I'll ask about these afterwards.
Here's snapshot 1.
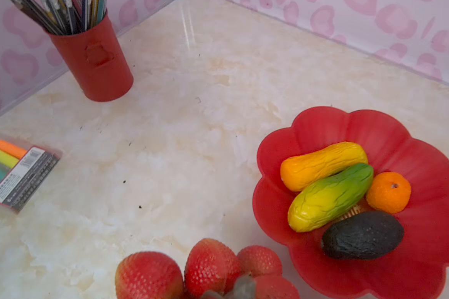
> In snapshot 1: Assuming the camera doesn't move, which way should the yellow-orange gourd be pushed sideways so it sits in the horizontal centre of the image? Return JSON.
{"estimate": "left"}
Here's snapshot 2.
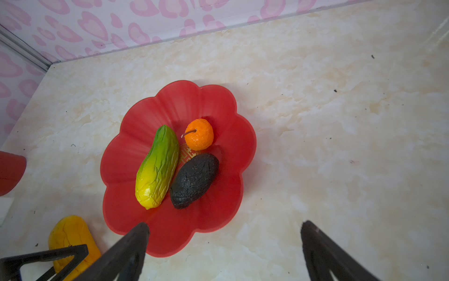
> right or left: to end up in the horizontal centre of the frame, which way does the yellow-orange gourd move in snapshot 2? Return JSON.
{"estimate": "right"}
